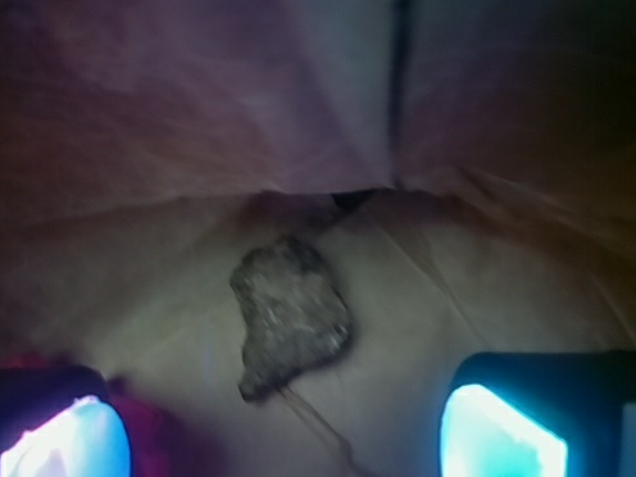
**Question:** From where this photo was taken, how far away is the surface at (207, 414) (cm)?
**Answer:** Its depth is about 11.4 cm.

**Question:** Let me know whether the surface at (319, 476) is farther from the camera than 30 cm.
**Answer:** no

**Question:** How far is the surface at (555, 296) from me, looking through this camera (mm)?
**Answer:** Approximately 115 mm.

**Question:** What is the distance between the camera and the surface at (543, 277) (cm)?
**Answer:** Depth: 11.6 cm.

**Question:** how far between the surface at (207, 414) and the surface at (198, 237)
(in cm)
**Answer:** Roughly 5.1 cm.

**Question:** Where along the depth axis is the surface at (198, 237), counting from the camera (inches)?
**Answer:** 4.9 in or so.

